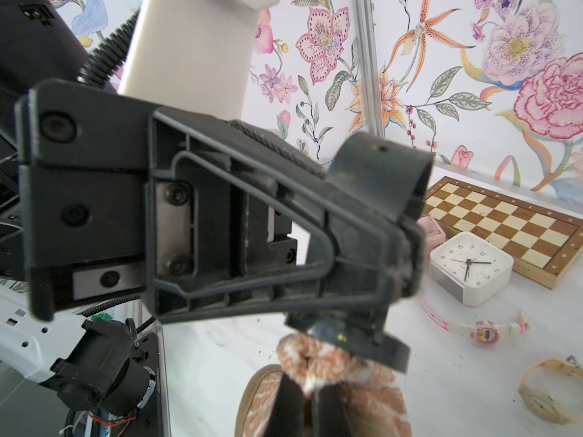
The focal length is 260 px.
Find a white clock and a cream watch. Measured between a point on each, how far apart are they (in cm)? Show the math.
White clock: at (469, 265), depth ≈ 37.8 cm
Cream watch: at (540, 403), depth ≈ 26.8 cm
Offset across the image ≈ 11.7 cm
Depth offset = 37.8 − 26.8 = 11.0 cm
Total distance = √(offset across the image² + depth offset²) = √(11.7² + 11.0²) = 16.1 cm
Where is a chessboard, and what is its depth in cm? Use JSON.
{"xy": [543, 236], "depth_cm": 38.7}
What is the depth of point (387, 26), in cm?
64.5
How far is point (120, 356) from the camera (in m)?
0.334
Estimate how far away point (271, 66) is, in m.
0.624
